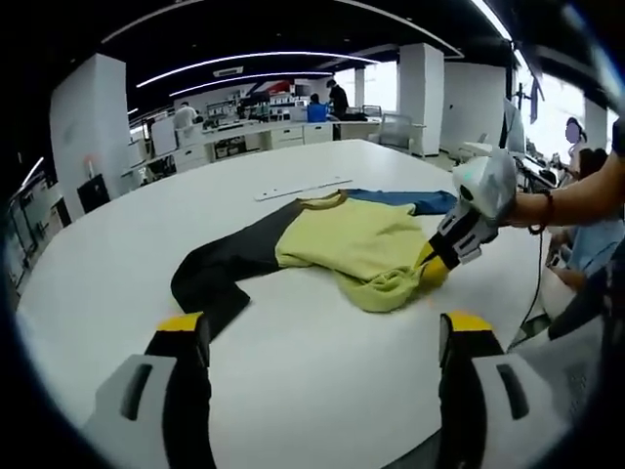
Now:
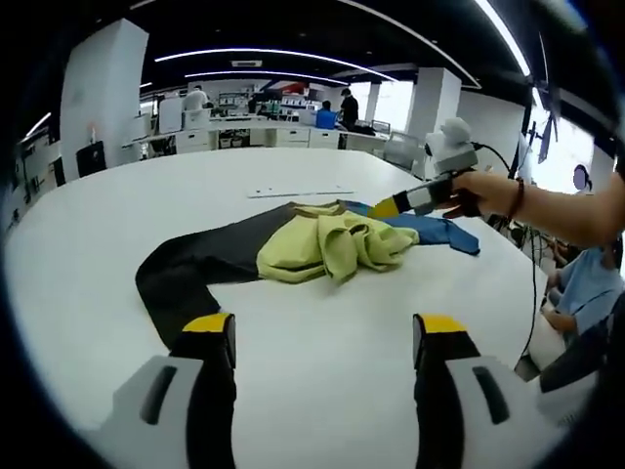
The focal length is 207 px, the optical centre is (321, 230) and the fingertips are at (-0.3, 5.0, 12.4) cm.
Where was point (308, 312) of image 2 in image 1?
[328, 293]
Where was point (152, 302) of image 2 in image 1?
[188, 302]
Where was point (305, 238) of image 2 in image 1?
[315, 228]
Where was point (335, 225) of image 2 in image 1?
[341, 213]
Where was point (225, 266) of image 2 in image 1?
[248, 263]
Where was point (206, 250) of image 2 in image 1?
[229, 252]
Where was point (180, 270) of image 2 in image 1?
[209, 272]
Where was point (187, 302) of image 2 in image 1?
[220, 298]
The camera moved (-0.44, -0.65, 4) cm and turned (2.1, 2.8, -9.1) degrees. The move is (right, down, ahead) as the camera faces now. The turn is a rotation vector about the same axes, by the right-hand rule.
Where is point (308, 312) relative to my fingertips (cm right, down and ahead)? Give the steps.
Match in image 1: (328, 293)
Lens distortion: too large to triangulate
Estimated depth ≈ 23.3 cm
Right of the camera ≈ -1.7 cm
Down from the camera ≈ 9.8 cm
From the fingertips = (right, down, depth) - fingertips = (-1.7, 9.8, 23.3) - (-0.3, 5.0, 12.4) = (-1.4, 4.8, 10.9) cm
Between the fingers? no
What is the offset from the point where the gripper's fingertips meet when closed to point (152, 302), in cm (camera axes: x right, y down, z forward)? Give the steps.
Match in image 1: (188, 302)
Lens distortion: too large to triangulate
Estimated depth ≈ 17.7 cm
Right of the camera ≈ -20.7 cm
Down from the camera ≈ 8.8 cm
From the fingertips = (right, down, depth) - fingertips = (-20.7, 8.8, 17.7) - (-0.3, 5.0, 12.4) = (-20.4, 3.8, 5.3) cm
Between the fingers? no
